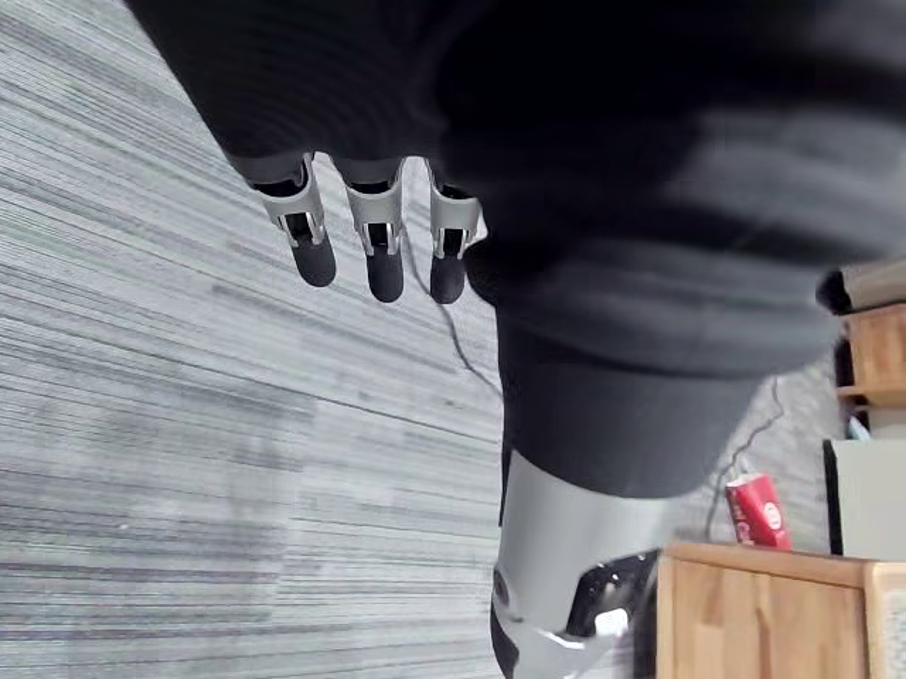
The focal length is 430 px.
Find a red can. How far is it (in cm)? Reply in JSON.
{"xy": [758, 514], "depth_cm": 134.0}
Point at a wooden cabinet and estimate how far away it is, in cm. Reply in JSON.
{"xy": [766, 617], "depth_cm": 82.0}
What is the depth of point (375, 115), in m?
0.069
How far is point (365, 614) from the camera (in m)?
0.632
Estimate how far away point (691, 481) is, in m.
0.078
